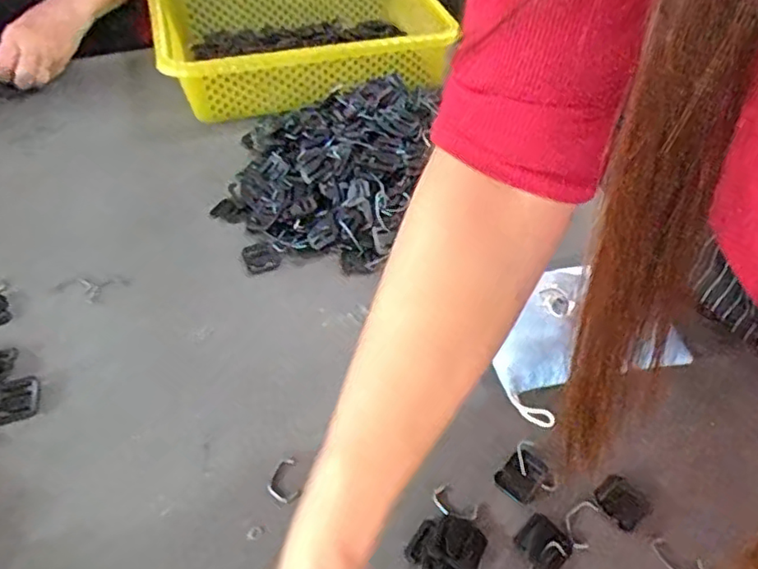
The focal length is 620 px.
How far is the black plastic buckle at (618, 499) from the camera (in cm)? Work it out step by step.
Endpoints: (601, 483), (641, 521)
Real size ≈ 4.0 cm
Apparent size = √((641 - 601)² + (521 - 483)²) = 55 px
Distance = focal length × real size / apparent size = 620 × 4.0 / 55 = 45.1 cm
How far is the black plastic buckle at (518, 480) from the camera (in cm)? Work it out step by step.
Endpoints: (505, 461), (544, 491)
Real size ≈ 3.5 cm
Apparent size = √((544 - 505)² + (491 - 461)²) = 49 px
Distance = focal length × real size / apparent size = 620 × 3.5 / 49 = 44.3 cm
